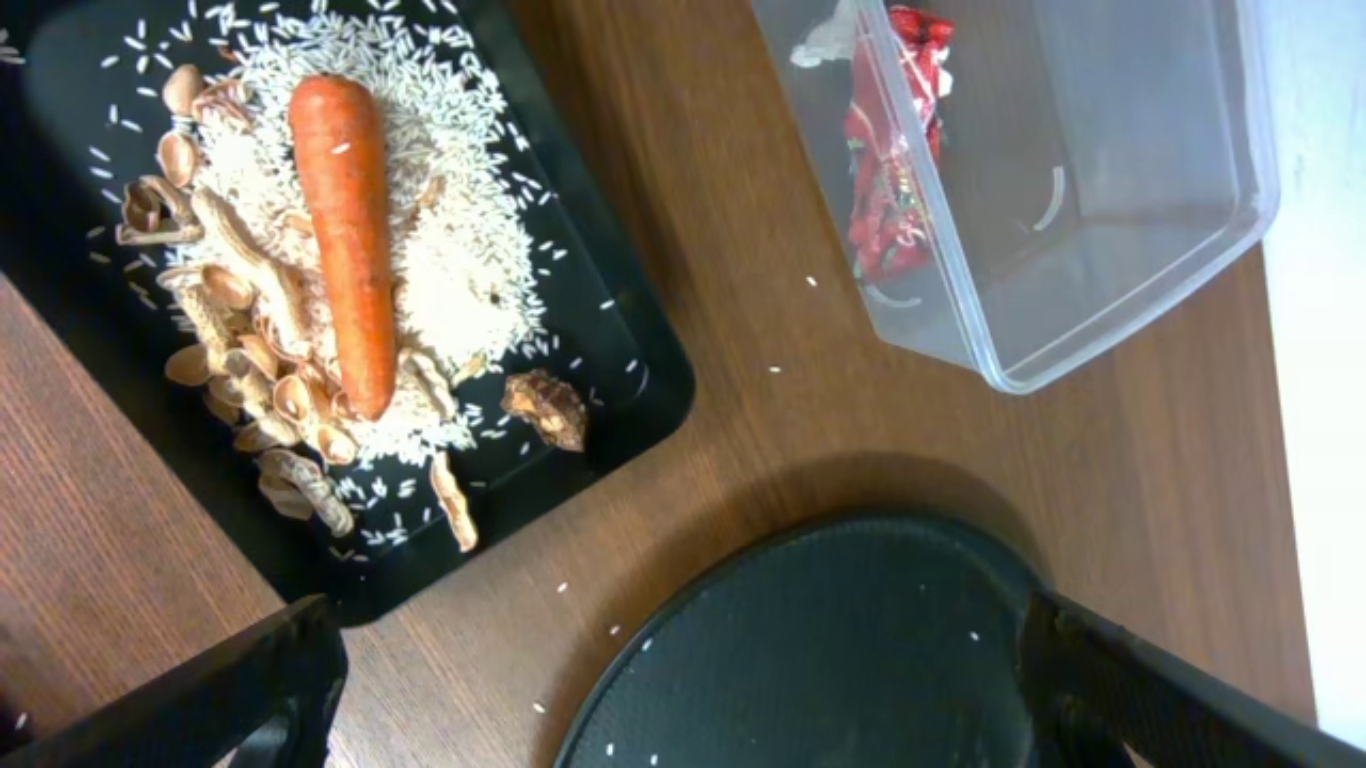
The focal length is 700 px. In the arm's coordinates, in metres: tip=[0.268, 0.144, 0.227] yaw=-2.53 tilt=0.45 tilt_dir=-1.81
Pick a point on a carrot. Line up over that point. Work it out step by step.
Carrot: at (334, 114)
Where the gripper would land: (504, 376)
Offset right in the picture ≈ -0.060 m
Offset up in the picture ≈ 0.102 m
Picture right, in the arm's axes = (cos(yaw), sin(yaw)) = (cos(-2.53), sin(-2.53)) = (-0.819, -0.574)
Picture up, in the arm's axes = (-sin(yaw), cos(yaw)) = (0.574, -0.819)
Move = offset right · picture right + offset up · picture up = -0.060 · (-0.819, -0.574) + 0.102 · (0.574, -0.819) = (0.108, -0.049) m
New position = tip + move = (0.268, 0.144) + (0.108, -0.049) = (0.376, 0.095) m
Distance to move = √(0.108² + (-0.049)²) = 0.119 m
Lined up already (within 0.02 m)? 0.119 ≥ 0.02, so no
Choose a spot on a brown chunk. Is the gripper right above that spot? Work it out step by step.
Brown chunk: at (543, 402)
Where the gripper would land: (504, 376)
Offset right in the picture ≈ 0.015 m
Offset up in the picture ≈ -0.010 m
Picture right, in the arm's axes = (cos(yaw), sin(yaw)) = (cos(-2.53), sin(-2.53)) = (-0.819, -0.574)
Picture up, in the arm's axes = (-sin(yaw), cos(yaw)) = (0.574, -0.819)
Move = offset right · picture right + offset up · picture up = 0.015 · (-0.819, -0.574) + (-0.010) · (0.574, -0.819) = (-0.018, 0.000) m
New position = tip + move = (0.268, 0.144) + (-0.018, 0.000) = (0.250, 0.144) m
Distance to move = √((-0.018)² + 0.000²) = 0.018 m
Lined up (within 0.02 m)? 0.018 < 0.02, so yes
